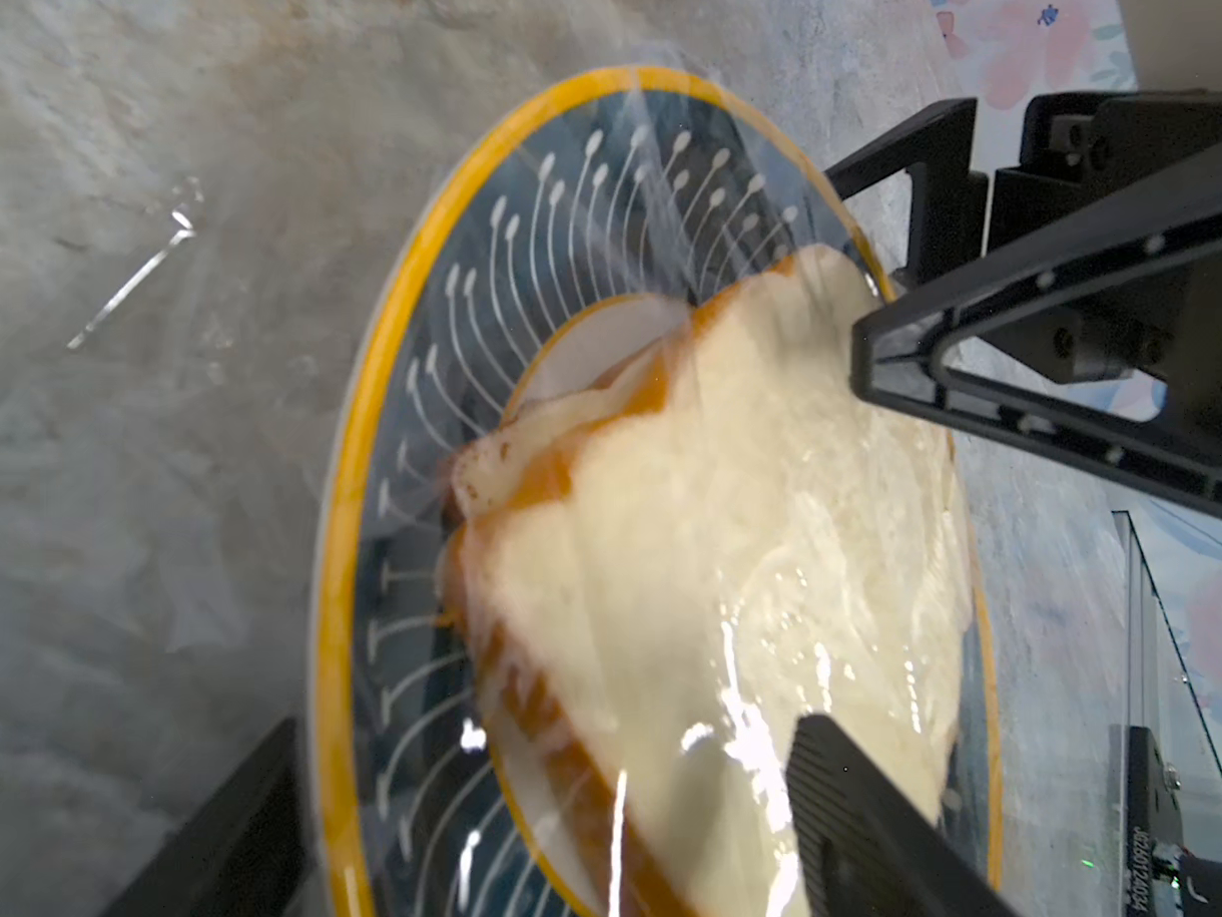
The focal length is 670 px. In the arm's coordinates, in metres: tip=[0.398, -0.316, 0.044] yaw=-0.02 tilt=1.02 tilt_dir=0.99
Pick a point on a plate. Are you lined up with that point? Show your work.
Plate: pixel (631, 191)
Spot straight below the gripper: (561, 739)
Gap right in the image ≈ 0.019 m
Gap up in the image ≈ 0.092 m
Image right, in the arm's axes = (cos(yaw), sin(yaw)) = (cos(-0.02), sin(-0.02)) = (1.000, -0.020)
Image up, in the arm's axes = (-sin(yaw), cos(yaw)) = (0.020, 1.000)
Move = gap right × image right + gap up × image up = 0.019 × (1.000, -0.020) + 0.092 × (0.020, 1.000) = (0.021, 0.092) m
Goal = tip + move = (0.398, -0.316) + (0.021, 0.092) = (0.419, -0.224) m
Length of the move = √(0.021² + 0.092²) = 0.094 m
Lined up (within 0.02 m)? 0.094 ≥ 0.02, so no
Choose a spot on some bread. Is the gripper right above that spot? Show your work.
Bread: pixel (711, 576)
Spot straight below the gripper: (561, 739)
Gap right in the image ≈ 0.021 m
Gap up in the image ≈ 0.020 m
Image right, in the arm's axes = (cos(yaw), sin(yaw)) = (cos(-0.02), sin(-0.02)) = (1.000, -0.020)
Image up, in the arm's axes = (-sin(yaw), cos(yaw)) = (0.020, 1.000)
Move = gap right × image right + gap up × image up = 0.021 × (1.000, -0.020) + 0.020 × (0.020, 1.000) = (0.021, 0.020) m
Goal = tip + move = (0.398, -0.316) + (0.021, 0.020) = (0.419, -0.296) m
Length of the move = √(0.021² + 0.020²) = 0.029 m
Lined up (within 0.02 m)? 0.029 ≥ 0.02, so no
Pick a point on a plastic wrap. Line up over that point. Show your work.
Plastic wrap: pixel (645, 551)
Spot straight below the gripper: (561, 739)
Gap right in the image ≈ 0.008 m
Gap up in the image ≈ 0.024 m
Image right, in the arm's axes = (cos(yaw), sin(yaw)) = (cos(-0.02), sin(-0.02)) = (1.000, -0.020)
Image up, in the arm's axes = (-sin(yaw), cos(yaw)) = (0.020, 1.000)
Move = gap right × image right + gap up × image up = 0.008 × (1.000, -0.020) + 0.024 × (0.020, 1.000) = (0.008, 0.024) m
Goal = tip + move = (0.398, -0.316) + (0.008, 0.024) = (0.406, -0.292) m
Length of the move = √(0.008² + 0.024²) = 0.025 m
Lined up before the move (within 0.02 m)? 0.025 ≥ 0.02, so no
